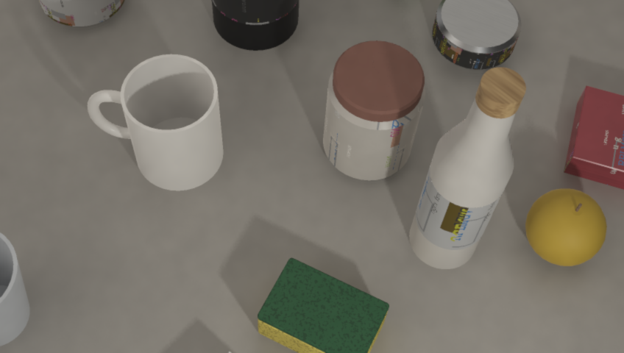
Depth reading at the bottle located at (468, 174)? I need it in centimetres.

Estimated at 61.7 cm.

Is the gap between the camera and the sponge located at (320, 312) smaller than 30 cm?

No.

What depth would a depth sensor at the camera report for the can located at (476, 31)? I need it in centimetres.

I'd estimate 83.7 cm.

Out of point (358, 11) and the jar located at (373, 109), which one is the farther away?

Point (358, 11) is the more distant one.

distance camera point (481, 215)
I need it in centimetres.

Somewhere near 66.1 cm.

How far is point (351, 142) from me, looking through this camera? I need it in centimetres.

About 73.4 cm.

